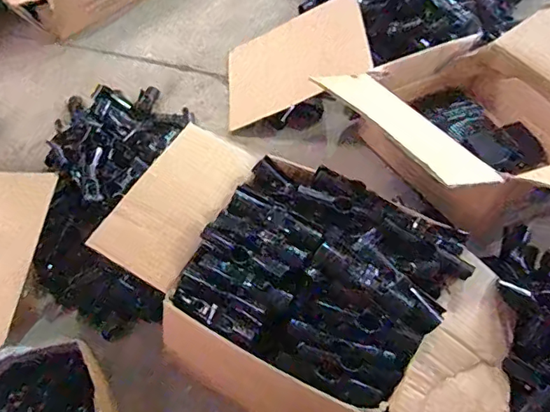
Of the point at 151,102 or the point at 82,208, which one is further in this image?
the point at 151,102

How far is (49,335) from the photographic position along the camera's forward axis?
752mm

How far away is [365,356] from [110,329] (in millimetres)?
400

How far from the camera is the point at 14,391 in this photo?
0.644m

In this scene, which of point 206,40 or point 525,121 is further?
point 206,40

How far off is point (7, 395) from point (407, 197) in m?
0.690

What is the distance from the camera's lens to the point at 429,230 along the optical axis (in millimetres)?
701

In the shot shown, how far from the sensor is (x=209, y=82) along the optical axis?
1.095 m

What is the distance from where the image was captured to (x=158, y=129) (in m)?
0.966

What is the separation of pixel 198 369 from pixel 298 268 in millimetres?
231

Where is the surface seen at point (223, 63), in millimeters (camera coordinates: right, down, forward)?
(-119, -323, 1129)

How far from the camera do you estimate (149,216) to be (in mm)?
712

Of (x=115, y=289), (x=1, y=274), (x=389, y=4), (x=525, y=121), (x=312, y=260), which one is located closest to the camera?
(x=312, y=260)

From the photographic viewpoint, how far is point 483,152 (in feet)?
3.242

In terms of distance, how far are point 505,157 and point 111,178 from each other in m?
0.739

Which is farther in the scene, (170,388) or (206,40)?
(206,40)

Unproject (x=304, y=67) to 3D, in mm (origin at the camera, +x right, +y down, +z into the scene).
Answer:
(58, -278, 1001)

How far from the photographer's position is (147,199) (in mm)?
723

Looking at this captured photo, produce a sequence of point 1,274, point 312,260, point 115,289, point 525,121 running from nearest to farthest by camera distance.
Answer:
point 312,260 → point 1,274 → point 115,289 → point 525,121

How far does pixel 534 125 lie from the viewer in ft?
3.186

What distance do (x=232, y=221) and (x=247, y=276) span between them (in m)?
0.078

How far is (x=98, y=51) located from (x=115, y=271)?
60.1cm

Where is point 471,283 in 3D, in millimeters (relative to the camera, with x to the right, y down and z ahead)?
(265, 106, 680)
